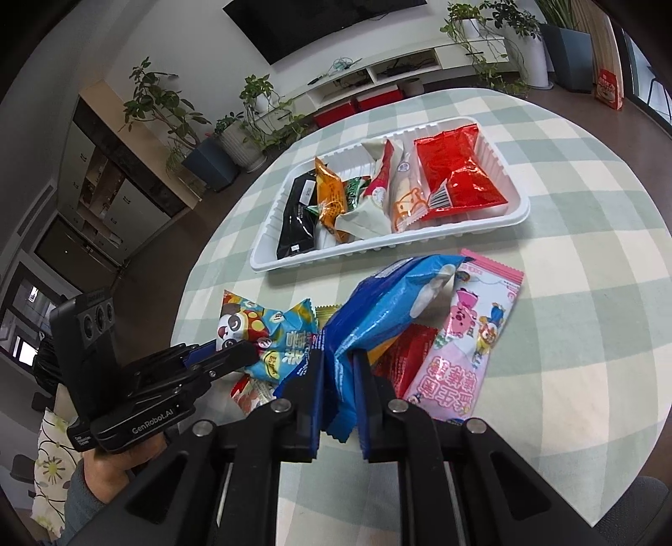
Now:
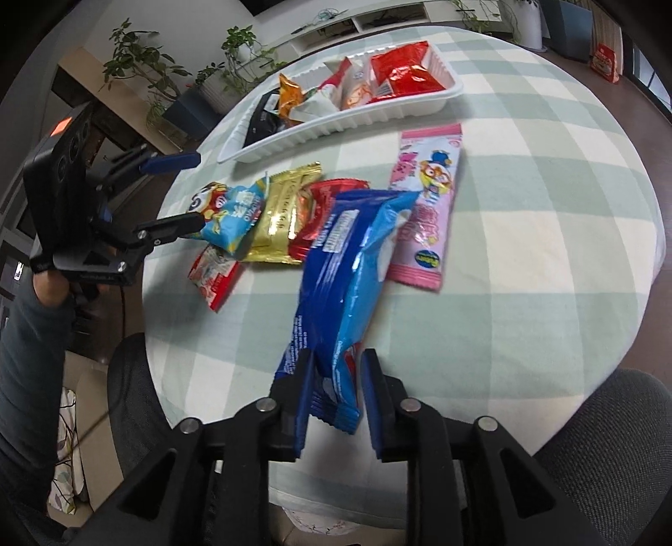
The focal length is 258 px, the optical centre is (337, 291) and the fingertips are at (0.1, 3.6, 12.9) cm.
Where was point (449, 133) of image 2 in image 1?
[509, 278]
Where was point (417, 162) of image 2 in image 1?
[477, 315]
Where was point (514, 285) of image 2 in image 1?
[559, 446]
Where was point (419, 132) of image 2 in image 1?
[478, 259]
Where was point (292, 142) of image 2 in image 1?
[338, 254]
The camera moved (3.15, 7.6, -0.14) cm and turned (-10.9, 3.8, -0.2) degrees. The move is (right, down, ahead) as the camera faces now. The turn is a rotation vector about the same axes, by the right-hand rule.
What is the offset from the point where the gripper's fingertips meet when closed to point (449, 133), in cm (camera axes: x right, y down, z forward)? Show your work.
Match in image 1: (509, 278)
Lens distortion: too large to triangulate
Depth by eye ≈ 14.7 cm
Right of the camera ≈ 8.0 cm
Down from the camera ≈ -11.3 cm
Offset = (right, down, depth) − fingertips = (8.0, -11.3, 14.7) − (0.1, 3.6, 12.9) = (7.9, -14.9, 1.8) cm
Is that point where the fingertips would close? no
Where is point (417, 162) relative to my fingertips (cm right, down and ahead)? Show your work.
Match in image 1: (477, 315)
Lens distortion: too large to triangulate
Depth by eye ≈ 14.5 cm
Right of the camera ≈ 5.2 cm
Down from the camera ≈ -8.3 cm
Offset = (right, down, depth) − fingertips = (5.2, -8.3, 14.5) − (0.1, 3.6, 12.9) = (5.1, -11.9, 1.6) cm
Is that point where the fingertips would close? no
